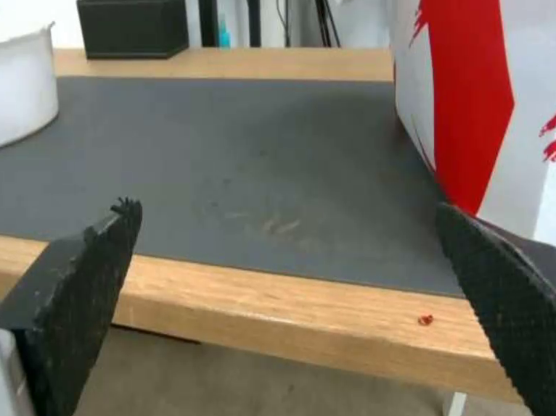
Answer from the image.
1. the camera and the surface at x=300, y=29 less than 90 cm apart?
Nope
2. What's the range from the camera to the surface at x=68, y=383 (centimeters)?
7.8
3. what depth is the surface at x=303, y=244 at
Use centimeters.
25.7
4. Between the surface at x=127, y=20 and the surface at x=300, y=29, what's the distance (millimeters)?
1727
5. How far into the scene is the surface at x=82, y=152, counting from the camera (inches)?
15.1
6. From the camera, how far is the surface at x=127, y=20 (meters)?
0.728
